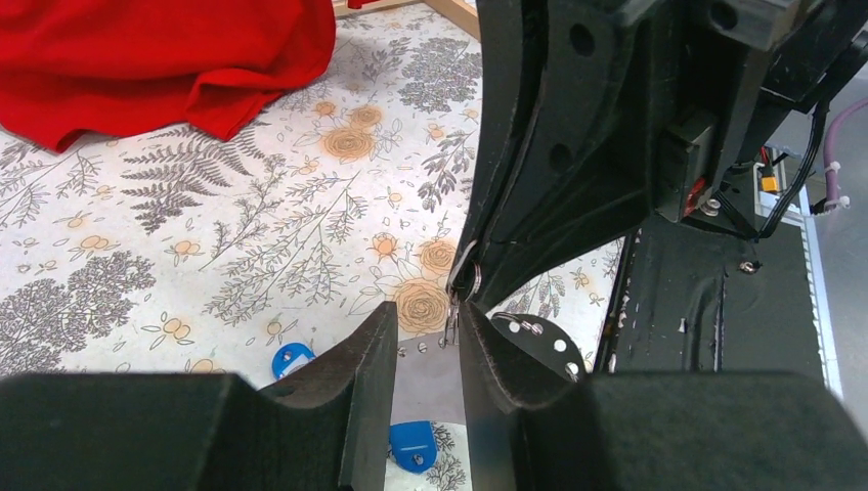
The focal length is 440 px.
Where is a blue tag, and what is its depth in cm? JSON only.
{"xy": [294, 355], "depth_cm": 24.1}
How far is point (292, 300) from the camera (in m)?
0.272
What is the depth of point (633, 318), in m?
0.279
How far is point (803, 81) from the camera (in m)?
0.286
